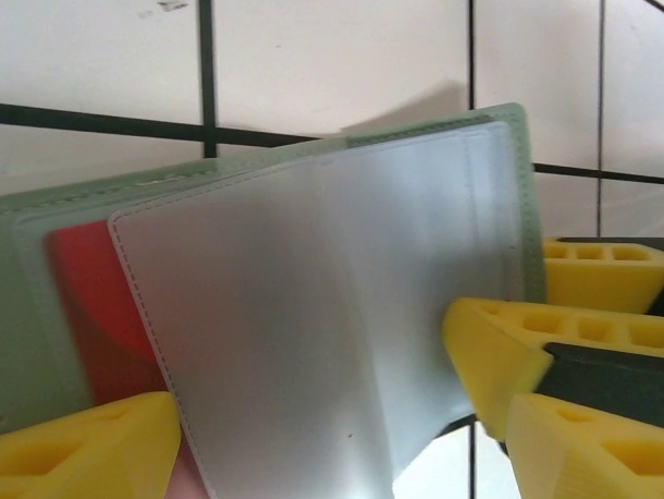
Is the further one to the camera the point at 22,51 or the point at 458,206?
the point at 458,206

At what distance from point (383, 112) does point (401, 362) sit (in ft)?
0.259

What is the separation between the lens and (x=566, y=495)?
70mm

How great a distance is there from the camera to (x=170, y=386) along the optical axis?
97 mm

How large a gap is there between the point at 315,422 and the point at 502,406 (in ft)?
0.165

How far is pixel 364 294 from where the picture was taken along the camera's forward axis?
12.5 centimetres

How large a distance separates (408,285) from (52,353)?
94 millimetres

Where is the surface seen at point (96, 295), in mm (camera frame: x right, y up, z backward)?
(-49, -10, -90)

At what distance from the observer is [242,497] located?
0.107m

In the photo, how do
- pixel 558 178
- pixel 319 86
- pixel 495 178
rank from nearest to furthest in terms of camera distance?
pixel 319 86 → pixel 495 178 → pixel 558 178

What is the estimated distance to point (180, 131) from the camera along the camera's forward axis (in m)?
0.103

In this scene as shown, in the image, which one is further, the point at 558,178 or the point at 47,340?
the point at 558,178

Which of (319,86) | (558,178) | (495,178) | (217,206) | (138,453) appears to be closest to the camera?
(138,453)

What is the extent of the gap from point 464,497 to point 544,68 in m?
0.182

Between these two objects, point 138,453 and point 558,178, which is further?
point 558,178

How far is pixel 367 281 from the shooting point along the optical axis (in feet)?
0.411

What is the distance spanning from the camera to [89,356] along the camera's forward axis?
9.0 cm

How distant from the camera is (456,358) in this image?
0.132 meters

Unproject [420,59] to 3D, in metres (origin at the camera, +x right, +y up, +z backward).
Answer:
(0.030, 0.064, -0.146)

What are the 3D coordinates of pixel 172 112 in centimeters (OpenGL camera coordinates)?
(-3.8, 3.2, -10.2)

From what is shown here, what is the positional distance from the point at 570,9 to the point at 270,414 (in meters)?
0.215

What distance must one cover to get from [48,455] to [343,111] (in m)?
0.108

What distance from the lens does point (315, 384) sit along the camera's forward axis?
116mm
